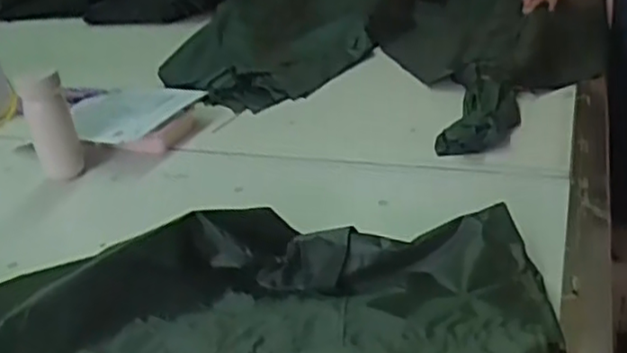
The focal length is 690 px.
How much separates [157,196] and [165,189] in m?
0.018

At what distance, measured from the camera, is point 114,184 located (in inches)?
43.89

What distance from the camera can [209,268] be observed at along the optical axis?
77.7cm

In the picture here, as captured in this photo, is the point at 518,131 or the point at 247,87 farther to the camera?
the point at 247,87

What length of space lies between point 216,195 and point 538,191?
0.490 meters

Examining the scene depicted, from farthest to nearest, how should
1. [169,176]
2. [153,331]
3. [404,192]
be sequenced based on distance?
[169,176] → [404,192] → [153,331]

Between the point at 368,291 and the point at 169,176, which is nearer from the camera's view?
the point at 368,291

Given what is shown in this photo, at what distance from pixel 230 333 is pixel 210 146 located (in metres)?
0.506

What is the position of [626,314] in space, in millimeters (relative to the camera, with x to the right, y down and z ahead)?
(675, 298, 1494)

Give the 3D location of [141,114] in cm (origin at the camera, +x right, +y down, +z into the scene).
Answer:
(-33.6, -12.1, 135.0)

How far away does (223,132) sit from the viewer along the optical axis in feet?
3.830

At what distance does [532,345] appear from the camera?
23.99 inches

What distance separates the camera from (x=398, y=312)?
0.696 m

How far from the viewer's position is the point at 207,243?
777 mm

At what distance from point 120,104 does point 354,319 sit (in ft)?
2.767

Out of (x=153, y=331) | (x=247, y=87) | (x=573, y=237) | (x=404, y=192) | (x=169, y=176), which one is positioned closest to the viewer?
(x=153, y=331)

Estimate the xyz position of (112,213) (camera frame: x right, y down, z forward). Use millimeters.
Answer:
(-325, 60, 1117)

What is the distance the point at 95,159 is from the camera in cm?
111.1

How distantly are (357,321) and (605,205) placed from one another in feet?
1.434

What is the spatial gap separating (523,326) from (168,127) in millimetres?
682

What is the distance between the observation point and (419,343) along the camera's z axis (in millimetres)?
659

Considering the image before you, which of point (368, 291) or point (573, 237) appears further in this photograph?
point (573, 237)

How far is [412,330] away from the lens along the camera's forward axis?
2.221ft
